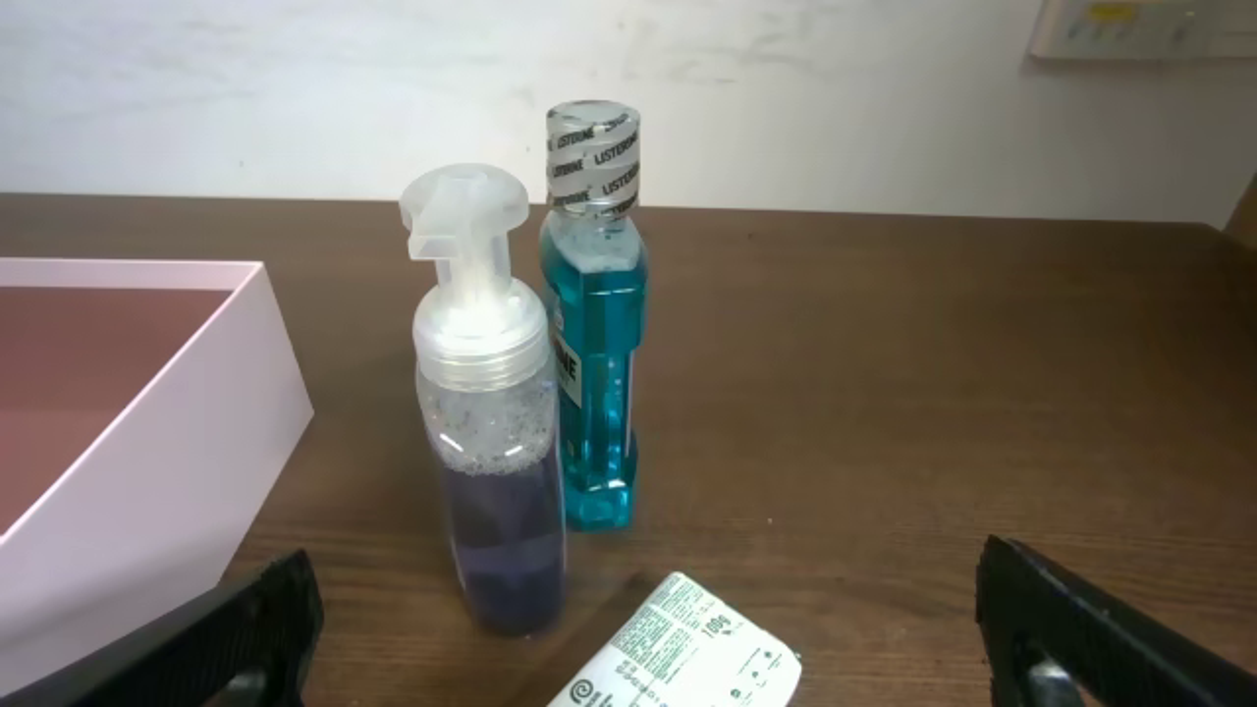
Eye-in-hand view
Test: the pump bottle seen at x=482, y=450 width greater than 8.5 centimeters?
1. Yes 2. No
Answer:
2
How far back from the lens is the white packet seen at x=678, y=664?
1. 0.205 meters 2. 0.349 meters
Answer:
1
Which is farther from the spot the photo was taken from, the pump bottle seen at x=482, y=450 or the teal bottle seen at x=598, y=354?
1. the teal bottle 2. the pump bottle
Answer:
1
